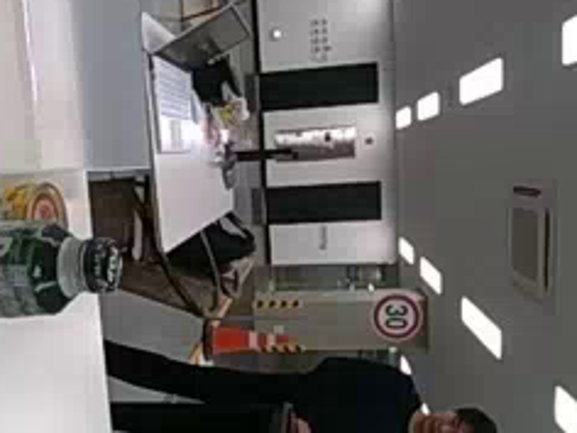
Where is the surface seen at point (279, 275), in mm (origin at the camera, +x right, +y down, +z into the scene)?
(-178, 984, 8917)

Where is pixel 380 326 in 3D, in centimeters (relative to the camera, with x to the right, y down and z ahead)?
(83.6, 103.8, 510.8)

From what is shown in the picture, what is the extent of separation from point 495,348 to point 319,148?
14.012 feet

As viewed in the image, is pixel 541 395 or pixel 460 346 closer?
pixel 541 395

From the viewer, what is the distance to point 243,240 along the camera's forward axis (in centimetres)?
230.1

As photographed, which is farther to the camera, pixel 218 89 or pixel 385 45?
pixel 385 45

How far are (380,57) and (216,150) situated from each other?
6740mm

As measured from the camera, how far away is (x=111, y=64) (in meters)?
0.605

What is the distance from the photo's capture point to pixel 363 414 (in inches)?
82.11

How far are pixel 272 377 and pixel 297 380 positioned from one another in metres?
0.103

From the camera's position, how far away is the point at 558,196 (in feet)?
12.655

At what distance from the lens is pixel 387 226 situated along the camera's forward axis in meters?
8.531

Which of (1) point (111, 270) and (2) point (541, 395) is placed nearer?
(1) point (111, 270)

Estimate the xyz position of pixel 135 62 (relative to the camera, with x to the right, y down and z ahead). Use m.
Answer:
(-0.179, -0.179, 0.605)

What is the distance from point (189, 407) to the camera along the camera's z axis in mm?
2141

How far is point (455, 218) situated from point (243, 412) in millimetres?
4698

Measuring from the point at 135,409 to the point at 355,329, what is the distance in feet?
21.264

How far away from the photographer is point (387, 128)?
834.5 cm

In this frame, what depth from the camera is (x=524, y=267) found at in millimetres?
4443

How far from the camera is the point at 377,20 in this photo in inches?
321.36

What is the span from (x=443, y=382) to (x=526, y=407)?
260.5 centimetres

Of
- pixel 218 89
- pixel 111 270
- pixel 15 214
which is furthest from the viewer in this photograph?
pixel 218 89

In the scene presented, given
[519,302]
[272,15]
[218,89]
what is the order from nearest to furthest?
[218,89] → [519,302] → [272,15]
